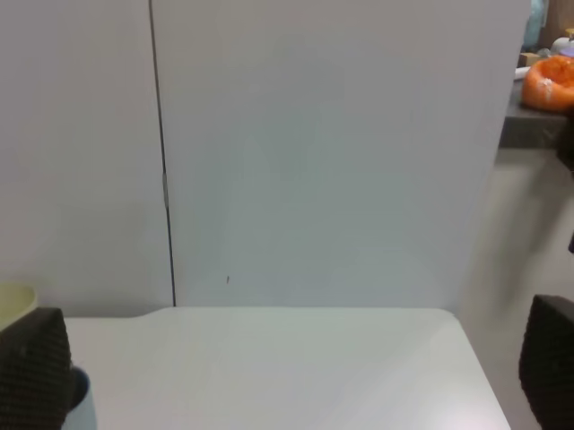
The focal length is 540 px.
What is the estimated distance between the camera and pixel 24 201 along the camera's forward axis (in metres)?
0.667

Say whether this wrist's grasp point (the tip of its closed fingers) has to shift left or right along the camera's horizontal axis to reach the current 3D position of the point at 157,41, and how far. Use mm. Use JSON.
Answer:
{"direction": "left", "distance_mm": 139}

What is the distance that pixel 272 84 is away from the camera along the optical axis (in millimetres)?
600

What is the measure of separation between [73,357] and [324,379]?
0.306 metres

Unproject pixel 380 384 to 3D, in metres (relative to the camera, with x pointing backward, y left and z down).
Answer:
(-0.637, -0.113, 0.195)

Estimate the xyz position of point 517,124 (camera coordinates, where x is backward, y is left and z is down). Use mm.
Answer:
(-787, -335, -135)

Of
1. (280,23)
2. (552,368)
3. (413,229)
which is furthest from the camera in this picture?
(413,229)

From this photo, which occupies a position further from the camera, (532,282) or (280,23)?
(532,282)

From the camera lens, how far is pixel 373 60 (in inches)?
23.16

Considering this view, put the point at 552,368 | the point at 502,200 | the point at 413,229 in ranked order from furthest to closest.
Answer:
the point at 502,200 > the point at 413,229 > the point at 552,368

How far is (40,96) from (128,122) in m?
0.096

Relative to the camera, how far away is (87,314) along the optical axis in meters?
0.756

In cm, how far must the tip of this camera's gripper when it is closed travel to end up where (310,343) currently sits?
59.5

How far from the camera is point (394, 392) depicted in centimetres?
62.8

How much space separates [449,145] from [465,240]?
0.139 metres

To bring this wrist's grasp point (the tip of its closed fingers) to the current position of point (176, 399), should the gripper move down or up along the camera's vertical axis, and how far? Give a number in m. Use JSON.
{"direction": "down", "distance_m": 0.172}

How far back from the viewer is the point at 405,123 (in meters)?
0.624

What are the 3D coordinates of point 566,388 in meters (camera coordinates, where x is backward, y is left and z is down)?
(-0.105, -0.054, 0.033)

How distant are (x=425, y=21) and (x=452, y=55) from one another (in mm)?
49

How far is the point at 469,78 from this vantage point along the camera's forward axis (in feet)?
1.967

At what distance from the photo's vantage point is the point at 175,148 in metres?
0.637

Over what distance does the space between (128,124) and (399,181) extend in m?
0.327

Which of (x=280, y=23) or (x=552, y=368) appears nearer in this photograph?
(x=552, y=368)

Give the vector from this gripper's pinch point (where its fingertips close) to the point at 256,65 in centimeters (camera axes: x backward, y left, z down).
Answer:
(-46.9, 3.5, -19.7)

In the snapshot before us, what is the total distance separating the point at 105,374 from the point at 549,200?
685 mm

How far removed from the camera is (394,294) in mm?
750

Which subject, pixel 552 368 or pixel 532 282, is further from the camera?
pixel 532 282
